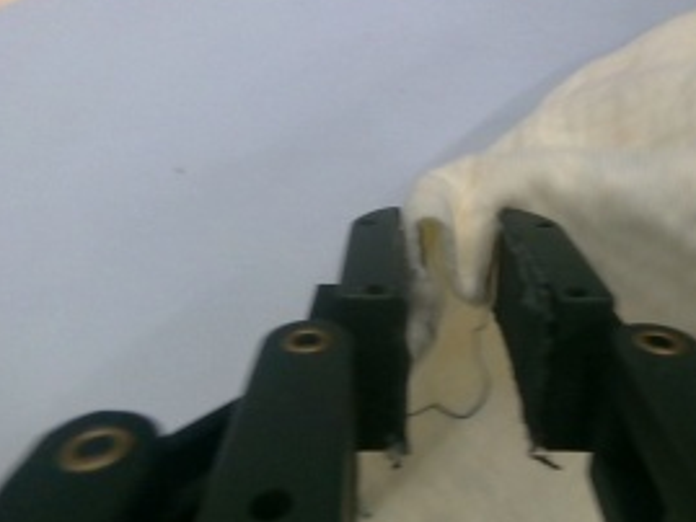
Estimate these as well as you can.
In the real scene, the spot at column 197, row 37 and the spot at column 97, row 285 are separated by 12 cm, point to point.
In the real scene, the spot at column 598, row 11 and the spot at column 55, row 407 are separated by 27 cm, point to point.
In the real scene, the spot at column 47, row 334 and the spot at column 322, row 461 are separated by 16 cm, point to point.
